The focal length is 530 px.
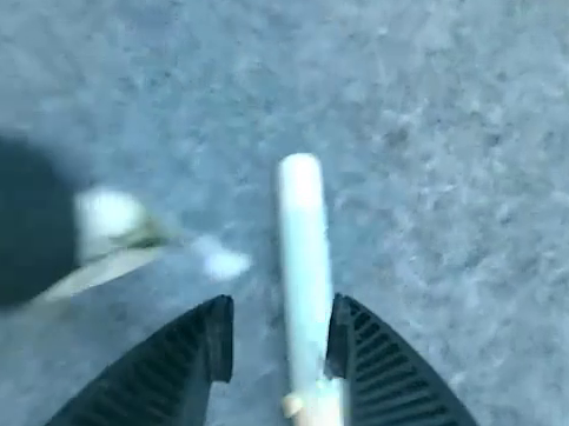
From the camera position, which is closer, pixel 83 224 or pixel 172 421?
pixel 172 421

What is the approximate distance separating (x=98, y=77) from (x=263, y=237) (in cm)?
6.8

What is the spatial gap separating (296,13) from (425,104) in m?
0.046

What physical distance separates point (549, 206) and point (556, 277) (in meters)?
0.019

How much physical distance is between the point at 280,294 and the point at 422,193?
4.8 centimetres

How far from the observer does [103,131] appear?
154 millimetres

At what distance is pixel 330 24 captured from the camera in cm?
15.3

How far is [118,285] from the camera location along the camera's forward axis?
0.490 feet

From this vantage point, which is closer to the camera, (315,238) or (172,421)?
(172,421)

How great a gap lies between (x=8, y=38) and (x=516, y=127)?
150 millimetres

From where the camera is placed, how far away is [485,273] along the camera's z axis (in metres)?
0.143

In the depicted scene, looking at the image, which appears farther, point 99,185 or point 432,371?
point 99,185

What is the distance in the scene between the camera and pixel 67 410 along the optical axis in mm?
86

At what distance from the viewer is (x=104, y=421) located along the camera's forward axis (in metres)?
0.085

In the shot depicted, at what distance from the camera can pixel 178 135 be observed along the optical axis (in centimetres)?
15.2

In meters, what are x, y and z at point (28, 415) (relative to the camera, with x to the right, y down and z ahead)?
(-0.071, 0.057, 0.148)

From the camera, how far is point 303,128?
0.150 metres

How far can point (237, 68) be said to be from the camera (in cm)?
15.3

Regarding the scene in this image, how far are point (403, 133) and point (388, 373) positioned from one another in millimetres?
72

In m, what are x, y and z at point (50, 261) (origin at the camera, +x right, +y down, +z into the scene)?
(-0.067, 0.014, 0.151)

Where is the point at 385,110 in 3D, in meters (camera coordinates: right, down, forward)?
(0.028, -0.029, 0.149)
